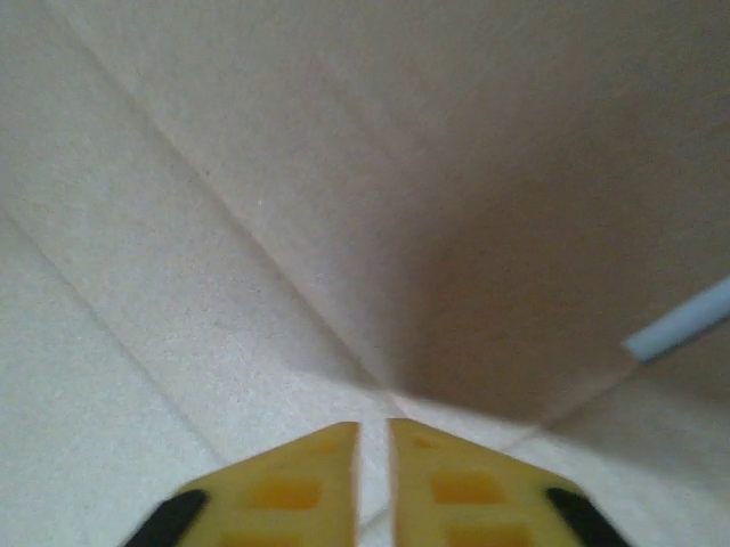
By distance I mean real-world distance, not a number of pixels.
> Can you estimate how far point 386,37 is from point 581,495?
Approx. 9 cm
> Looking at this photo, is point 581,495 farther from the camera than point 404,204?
No
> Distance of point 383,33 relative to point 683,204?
Approx. 7 cm
